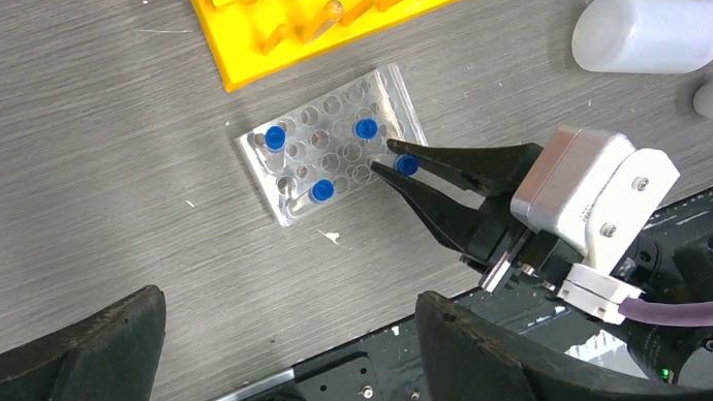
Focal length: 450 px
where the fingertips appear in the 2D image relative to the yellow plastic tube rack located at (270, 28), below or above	Below
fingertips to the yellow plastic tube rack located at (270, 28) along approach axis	24.6 cm
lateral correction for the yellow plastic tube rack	Left by 1.6 cm
